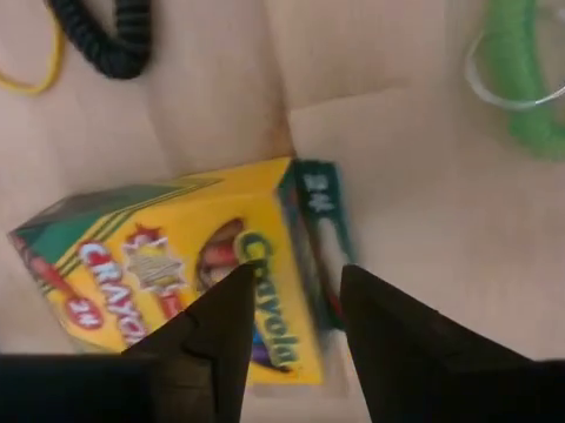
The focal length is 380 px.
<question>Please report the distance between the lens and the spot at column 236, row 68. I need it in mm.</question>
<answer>114</answer>
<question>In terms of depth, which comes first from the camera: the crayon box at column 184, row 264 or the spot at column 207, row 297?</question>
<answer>spot at column 207, row 297</answer>
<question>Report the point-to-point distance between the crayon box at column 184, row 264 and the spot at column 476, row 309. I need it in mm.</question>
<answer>99</answer>
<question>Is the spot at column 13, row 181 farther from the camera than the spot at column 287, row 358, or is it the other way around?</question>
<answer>spot at column 13, row 181</answer>
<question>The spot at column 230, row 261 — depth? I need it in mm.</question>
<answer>110</answer>
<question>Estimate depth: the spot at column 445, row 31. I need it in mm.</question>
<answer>99</answer>
